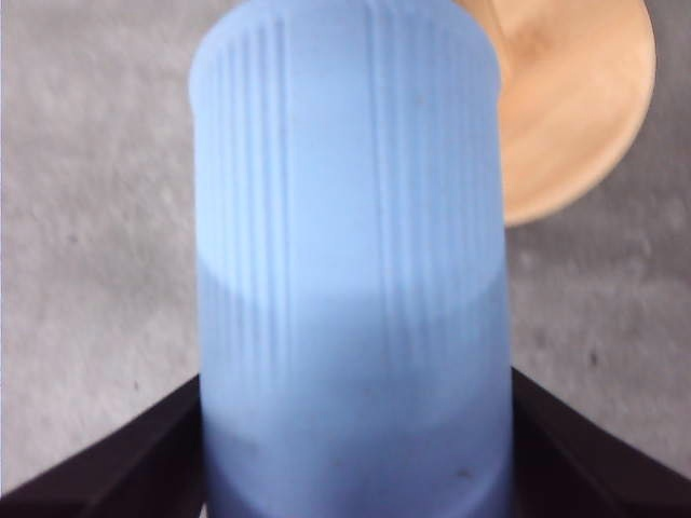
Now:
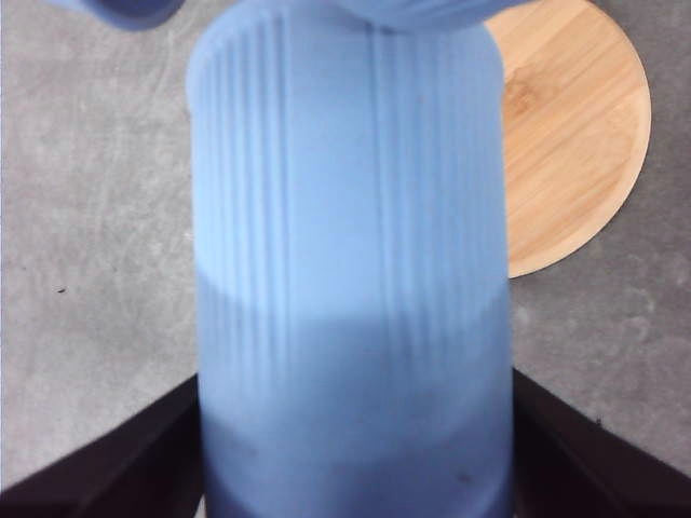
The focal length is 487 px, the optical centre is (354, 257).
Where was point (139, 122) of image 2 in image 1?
[150, 72]
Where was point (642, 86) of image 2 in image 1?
[648, 35]
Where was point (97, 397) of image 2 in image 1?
[109, 341]
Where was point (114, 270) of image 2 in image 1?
[126, 219]
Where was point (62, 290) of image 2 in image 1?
[73, 239]
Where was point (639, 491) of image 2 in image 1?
on the gripper
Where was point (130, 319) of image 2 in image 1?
[141, 267]
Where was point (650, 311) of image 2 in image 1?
[647, 253]
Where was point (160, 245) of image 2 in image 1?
[171, 194]
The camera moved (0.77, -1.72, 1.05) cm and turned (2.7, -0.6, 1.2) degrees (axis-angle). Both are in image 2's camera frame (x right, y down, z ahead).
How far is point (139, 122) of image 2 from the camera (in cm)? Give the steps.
In image 1: (150, 72)
Lens distortion: small
With the camera's turn undone = (150, 72) rotated by (-2.7, 0.6, -1.2) degrees = (156, 103)
Parallax in y = 103 - 122 = -19 px
Pixels from centre = 103 - 257 = -154 px
Depth = (focal length * move down - pixels from centre * move ahead) / parallax = (487 * (-1.72) - (-154) * 1.05) / (-19) = (-837.64 - (-161.7)) / (-19) = -675.94 / (-19) = 35.6 cm
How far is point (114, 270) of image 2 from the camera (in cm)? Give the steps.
In image 1: (126, 219)
Lens distortion: small
With the camera's turn undone = (126, 219) rotated by (-2.7, 0.6, -1.2) degrees = (132, 247)
Parallax in y = 247 - 270 = -23 px
Pixels from centre = 247 - 257 = -10 px
Depth = (focal length * move down - pixels from centre * move ahead) / parallax = (487 * (-1.72) - (-10) * 1.05) / (-23) = (-837.64 - (-10.5)) / (-23) = -827.14 / (-23) = 36.0 cm
